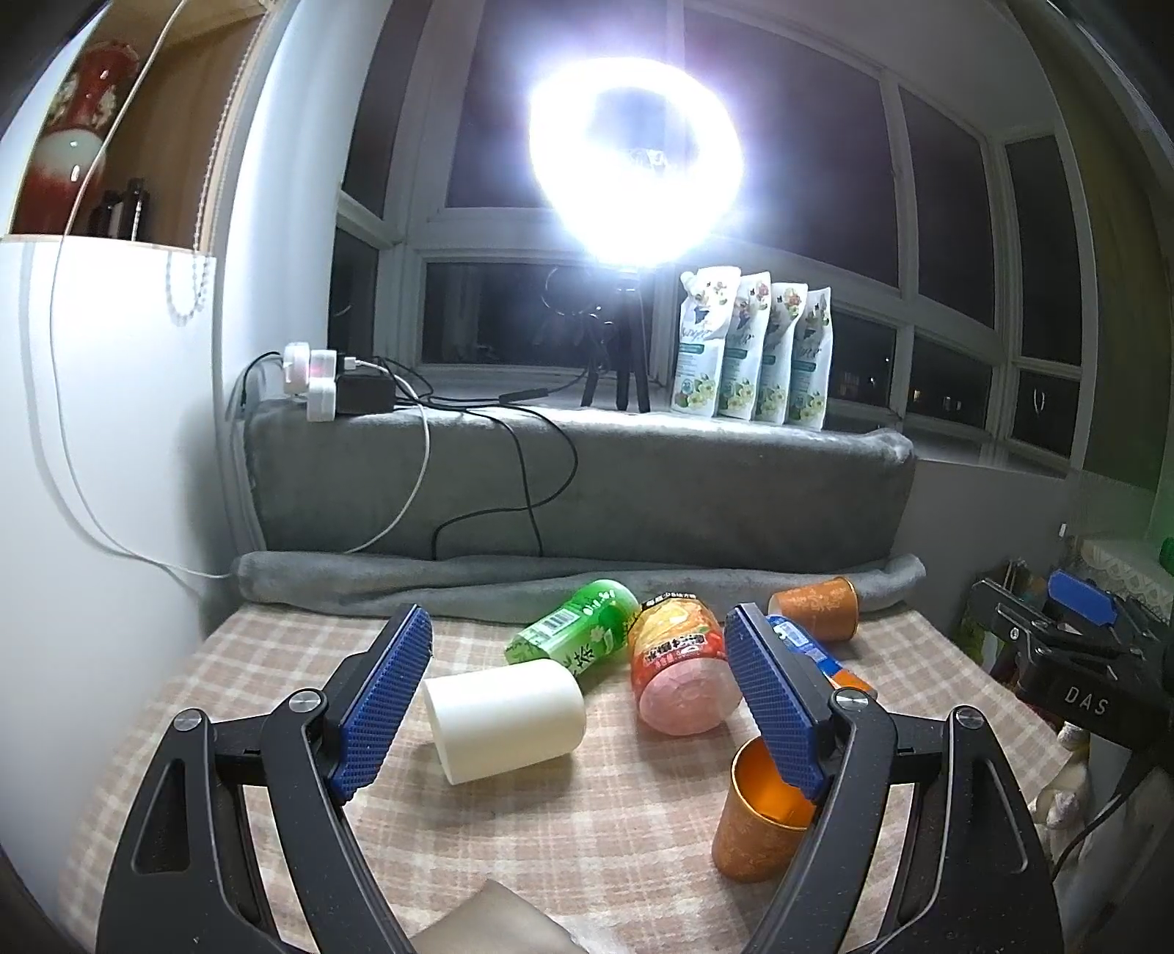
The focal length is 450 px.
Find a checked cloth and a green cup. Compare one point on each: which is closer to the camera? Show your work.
Checked cloth: at (588, 845), depth: about 21.0 cm
Green cup: at (580, 635), depth: about 34.7 cm
Comparison: 21.0 < 34.7
Answer: checked cloth
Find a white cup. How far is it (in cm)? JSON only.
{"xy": [507, 720], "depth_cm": 24.4}
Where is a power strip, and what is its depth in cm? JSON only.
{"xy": [323, 382], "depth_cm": 39.9}
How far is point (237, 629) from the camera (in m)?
0.350
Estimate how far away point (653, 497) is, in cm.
46.6
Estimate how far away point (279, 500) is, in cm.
43.3
